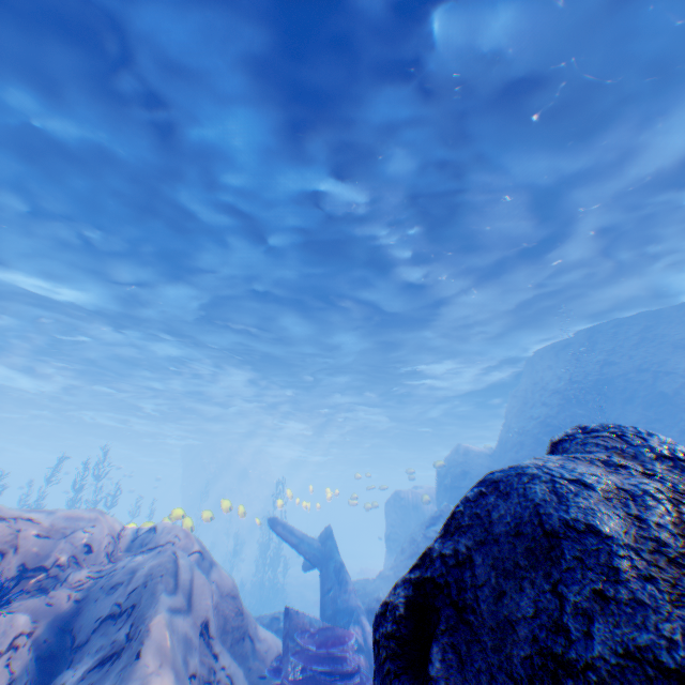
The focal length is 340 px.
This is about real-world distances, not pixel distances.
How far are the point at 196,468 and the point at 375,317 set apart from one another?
36.9m

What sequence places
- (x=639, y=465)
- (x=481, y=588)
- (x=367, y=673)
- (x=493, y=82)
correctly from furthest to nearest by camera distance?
(x=493, y=82), (x=367, y=673), (x=639, y=465), (x=481, y=588)

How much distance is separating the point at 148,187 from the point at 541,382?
58.8 feet

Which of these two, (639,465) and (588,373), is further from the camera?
(588,373)

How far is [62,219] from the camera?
36.6 ft

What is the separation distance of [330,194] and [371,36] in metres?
3.77

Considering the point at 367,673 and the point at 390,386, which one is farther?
the point at 390,386

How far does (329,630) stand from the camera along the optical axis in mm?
6887

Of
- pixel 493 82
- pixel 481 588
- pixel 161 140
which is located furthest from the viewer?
pixel 161 140

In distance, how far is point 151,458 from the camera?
182 feet

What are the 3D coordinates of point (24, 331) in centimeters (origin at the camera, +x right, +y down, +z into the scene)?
(-1679, -59, 1806)

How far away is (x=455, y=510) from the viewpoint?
1641 mm

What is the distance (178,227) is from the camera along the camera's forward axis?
11.3 metres

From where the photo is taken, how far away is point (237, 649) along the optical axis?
279 inches

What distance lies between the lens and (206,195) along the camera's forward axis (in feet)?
33.3

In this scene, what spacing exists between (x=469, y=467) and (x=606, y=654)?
1883cm

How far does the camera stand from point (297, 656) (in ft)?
21.1

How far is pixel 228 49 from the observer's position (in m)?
6.99

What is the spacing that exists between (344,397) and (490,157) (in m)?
19.6

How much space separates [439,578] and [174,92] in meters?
10.1

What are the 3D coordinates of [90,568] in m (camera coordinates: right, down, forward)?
(-4.69, 4.21, 6.38)

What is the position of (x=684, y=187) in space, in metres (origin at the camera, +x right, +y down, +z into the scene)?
(9.41, -4.25, 9.42)

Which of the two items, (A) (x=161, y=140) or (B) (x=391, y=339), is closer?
(A) (x=161, y=140)
